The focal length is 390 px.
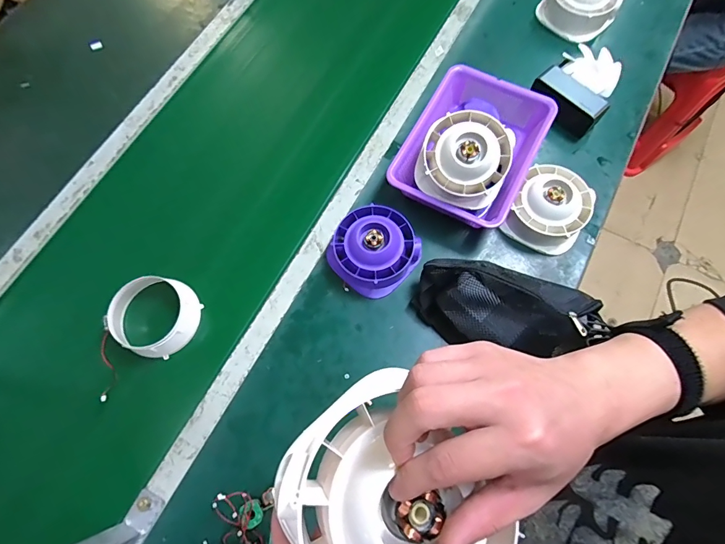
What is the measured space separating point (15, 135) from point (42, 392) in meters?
0.493

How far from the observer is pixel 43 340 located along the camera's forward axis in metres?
0.620

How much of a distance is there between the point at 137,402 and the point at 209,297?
9.55 inches

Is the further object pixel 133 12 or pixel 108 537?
pixel 133 12

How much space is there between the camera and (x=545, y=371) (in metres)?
0.220

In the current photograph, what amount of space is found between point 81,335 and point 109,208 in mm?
235

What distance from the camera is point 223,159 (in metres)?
0.812

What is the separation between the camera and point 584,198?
0.621m

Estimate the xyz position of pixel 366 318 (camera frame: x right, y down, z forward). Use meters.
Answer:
(0.006, 0.075, 0.624)

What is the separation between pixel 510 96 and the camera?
67.0 centimetres

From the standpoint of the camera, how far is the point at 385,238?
60.3 cm

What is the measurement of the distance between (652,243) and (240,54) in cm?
149.9

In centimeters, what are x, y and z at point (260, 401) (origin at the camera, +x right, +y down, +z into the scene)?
(-15.5, 19.6, 58.7)

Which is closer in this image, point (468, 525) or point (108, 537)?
point (468, 525)

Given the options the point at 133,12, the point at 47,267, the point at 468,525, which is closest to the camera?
the point at 468,525

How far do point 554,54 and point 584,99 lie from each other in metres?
0.137

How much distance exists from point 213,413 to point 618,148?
0.820m

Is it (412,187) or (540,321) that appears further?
(412,187)

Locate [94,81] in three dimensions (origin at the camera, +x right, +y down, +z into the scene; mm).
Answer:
(-532, -377, 770)

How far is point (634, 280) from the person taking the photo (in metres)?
1.378

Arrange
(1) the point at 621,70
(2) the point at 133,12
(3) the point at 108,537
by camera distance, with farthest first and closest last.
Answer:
1. (2) the point at 133,12
2. (1) the point at 621,70
3. (3) the point at 108,537

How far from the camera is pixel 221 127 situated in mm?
800

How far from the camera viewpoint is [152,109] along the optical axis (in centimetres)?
75.3
